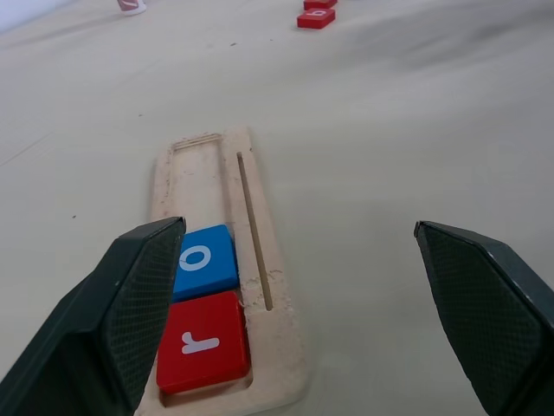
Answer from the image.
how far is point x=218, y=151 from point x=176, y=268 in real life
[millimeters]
Looks like 127 mm.
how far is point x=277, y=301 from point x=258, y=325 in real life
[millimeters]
Looks like 12 mm.
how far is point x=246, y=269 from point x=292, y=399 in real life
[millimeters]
Looks like 52 mm.
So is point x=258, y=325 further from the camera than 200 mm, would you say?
no
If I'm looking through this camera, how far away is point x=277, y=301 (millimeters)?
That's 131 mm.
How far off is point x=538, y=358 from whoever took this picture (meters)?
Roughly 0.061 m.
